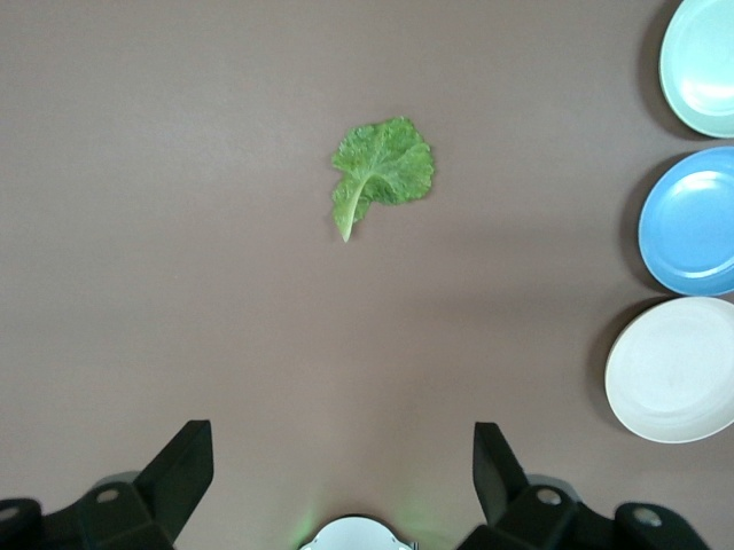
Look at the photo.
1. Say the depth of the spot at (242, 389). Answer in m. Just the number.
0.665
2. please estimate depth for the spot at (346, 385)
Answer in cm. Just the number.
66.3
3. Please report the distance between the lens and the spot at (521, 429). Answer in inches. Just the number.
26.7
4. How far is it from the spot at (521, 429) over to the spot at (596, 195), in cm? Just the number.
36.0
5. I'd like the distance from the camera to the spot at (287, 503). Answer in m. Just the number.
0.708
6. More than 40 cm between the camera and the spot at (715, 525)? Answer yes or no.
yes
